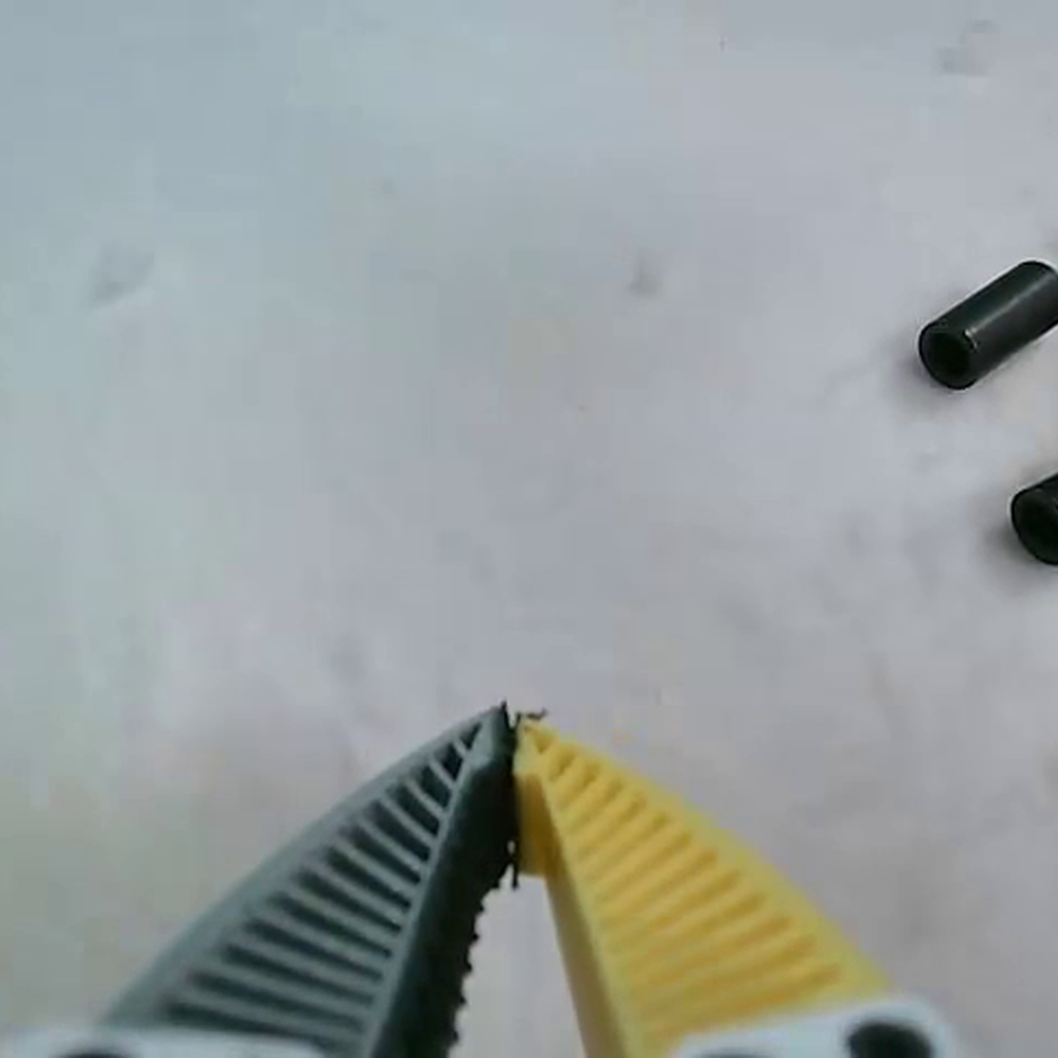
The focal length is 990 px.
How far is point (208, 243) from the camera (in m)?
0.27
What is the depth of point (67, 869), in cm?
18.2
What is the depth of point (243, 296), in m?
0.26
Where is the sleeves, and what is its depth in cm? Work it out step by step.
Location: (995, 325)
Opposite edges: (974, 293), (1014, 354)
Size in pixels = sqrt((1014 - 974)^2 + (354 - 293)^2) = 73 px
Real size ≈ 1.7 cm
Depth = focal length * real size / size in pixels = 990 * 1.7 / 73 = 23.1 cm
